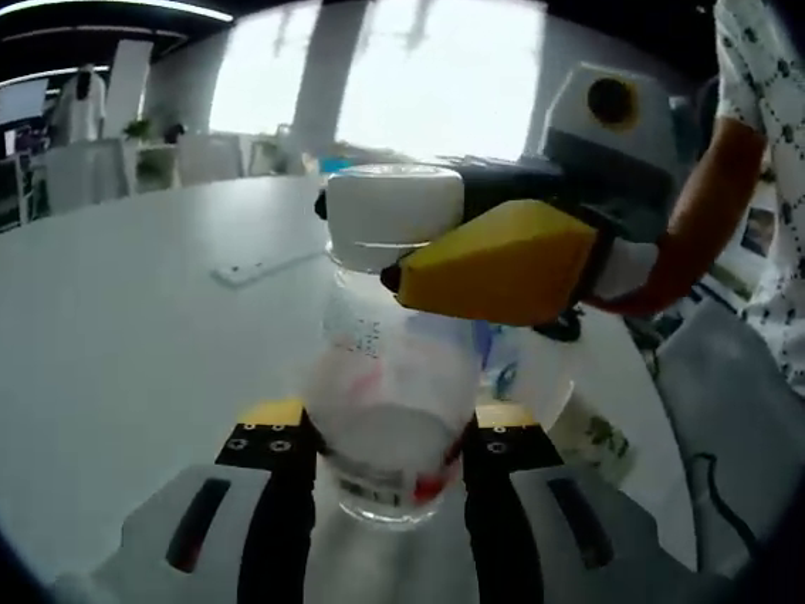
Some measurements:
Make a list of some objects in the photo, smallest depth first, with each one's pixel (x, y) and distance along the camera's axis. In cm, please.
1. clear plastic cup: [391, 395]; 7.7 cm
2. white chair: [200, 158]; 122.9 cm
3. white chair: [267, 157]; 272.6 cm
4. white chair: [156, 165]; 285.9 cm

